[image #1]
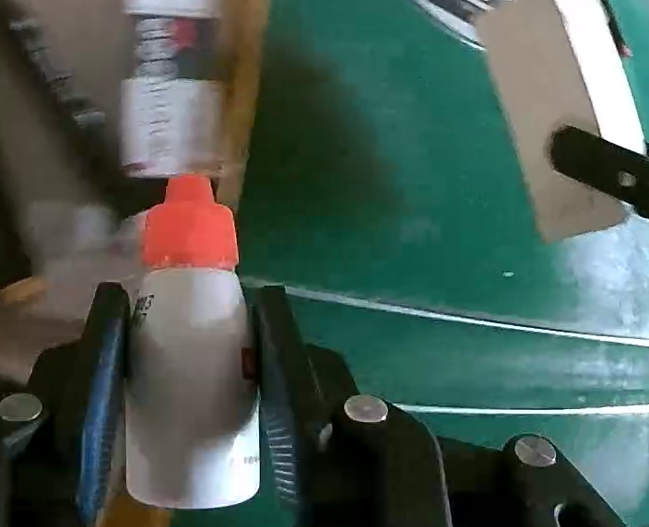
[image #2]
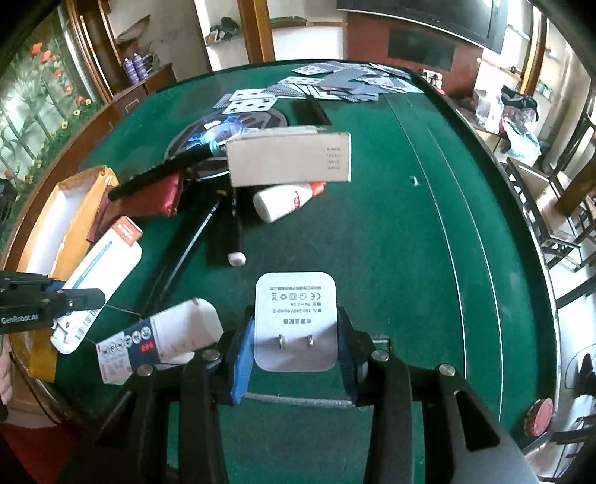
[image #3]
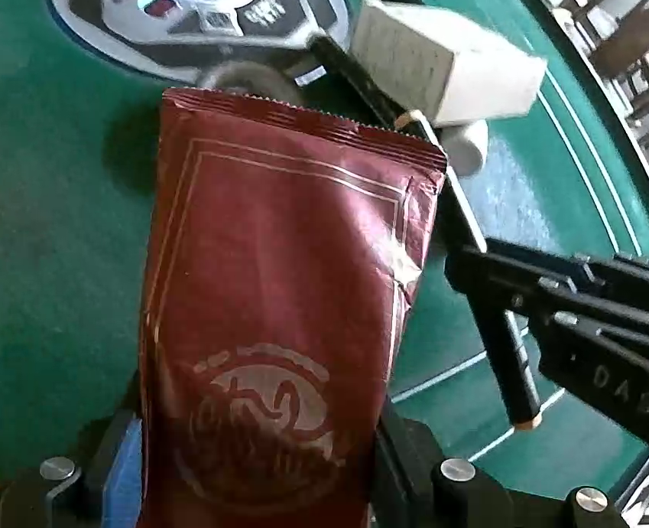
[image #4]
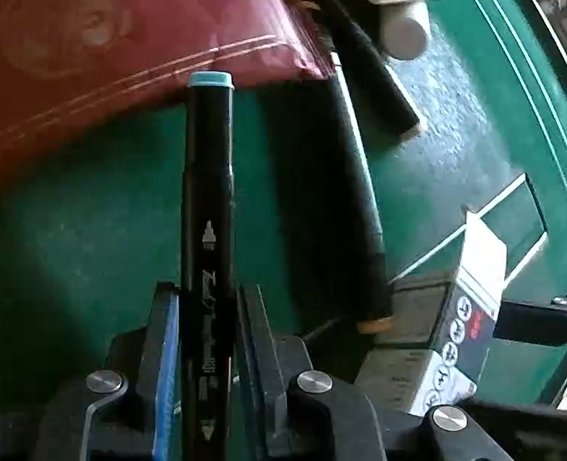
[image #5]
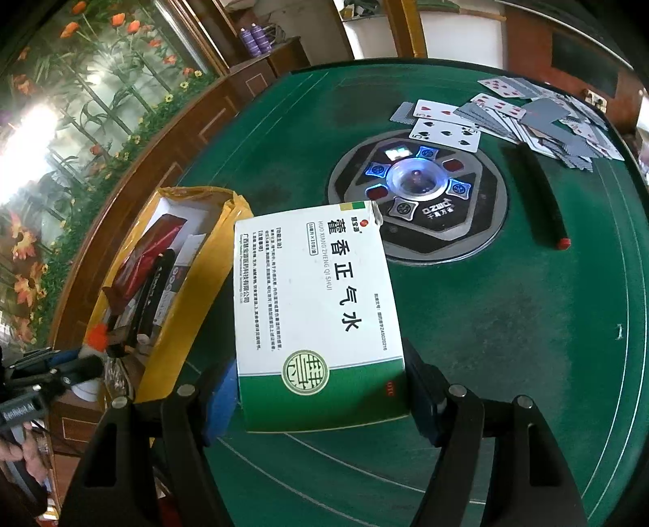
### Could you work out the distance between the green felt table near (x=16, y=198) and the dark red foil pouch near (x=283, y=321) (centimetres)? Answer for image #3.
13.6 cm

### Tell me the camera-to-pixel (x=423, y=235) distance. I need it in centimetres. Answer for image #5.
20.3 cm

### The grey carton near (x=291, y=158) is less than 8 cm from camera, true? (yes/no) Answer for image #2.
No

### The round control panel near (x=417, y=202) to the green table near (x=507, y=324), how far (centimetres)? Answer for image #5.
13.7 cm

